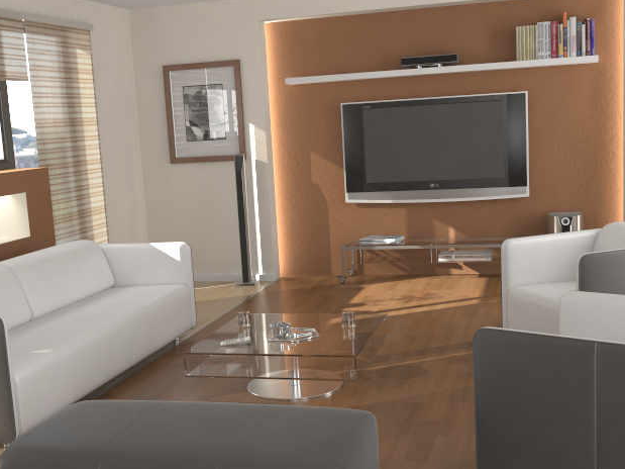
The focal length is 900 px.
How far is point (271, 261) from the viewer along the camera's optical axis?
8.15 m

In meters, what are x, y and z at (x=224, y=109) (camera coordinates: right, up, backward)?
(-0.79, 1.12, -8.06)

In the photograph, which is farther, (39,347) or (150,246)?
(150,246)

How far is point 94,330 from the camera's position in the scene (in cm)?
482

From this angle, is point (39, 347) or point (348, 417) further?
point (39, 347)

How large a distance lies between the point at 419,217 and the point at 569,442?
197 inches

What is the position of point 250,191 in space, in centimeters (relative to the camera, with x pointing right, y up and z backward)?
(-56, 39, -810)

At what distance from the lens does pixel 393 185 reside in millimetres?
7934

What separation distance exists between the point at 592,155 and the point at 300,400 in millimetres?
4098

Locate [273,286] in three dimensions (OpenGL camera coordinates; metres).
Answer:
(-0.35, -0.46, -7.87)

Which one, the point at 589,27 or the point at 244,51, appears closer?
the point at 589,27

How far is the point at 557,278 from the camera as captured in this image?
549 cm

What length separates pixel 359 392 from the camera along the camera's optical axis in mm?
4705

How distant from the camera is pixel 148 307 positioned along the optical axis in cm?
544

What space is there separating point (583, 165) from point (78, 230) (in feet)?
13.8

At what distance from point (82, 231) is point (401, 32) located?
126 inches

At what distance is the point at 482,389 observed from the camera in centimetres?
327

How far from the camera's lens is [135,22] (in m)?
8.16

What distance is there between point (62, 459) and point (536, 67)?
5696 mm

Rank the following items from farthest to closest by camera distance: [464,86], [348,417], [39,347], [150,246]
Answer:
[464,86]
[150,246]
[39,347]
[348,417]

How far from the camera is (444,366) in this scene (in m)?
5.11

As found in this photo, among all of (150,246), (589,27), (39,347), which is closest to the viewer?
(39,347)

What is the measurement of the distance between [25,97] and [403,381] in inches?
154
